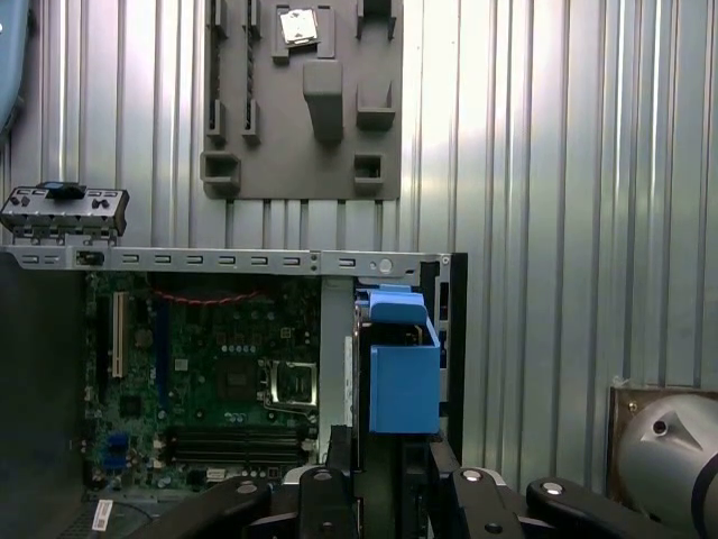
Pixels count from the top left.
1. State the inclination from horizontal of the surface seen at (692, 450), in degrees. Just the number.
82
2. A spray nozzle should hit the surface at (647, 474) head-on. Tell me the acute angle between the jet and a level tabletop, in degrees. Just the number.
17
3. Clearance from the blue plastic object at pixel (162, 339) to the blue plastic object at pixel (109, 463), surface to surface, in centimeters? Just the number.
6
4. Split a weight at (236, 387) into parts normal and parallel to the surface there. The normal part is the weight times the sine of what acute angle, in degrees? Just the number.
89
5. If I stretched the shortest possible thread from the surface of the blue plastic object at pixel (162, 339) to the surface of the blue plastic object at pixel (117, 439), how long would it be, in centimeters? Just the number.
5
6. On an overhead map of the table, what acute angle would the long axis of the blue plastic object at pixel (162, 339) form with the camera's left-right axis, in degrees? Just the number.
89
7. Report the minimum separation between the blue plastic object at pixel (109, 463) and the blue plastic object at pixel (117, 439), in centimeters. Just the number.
1
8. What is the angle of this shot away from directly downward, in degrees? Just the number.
1
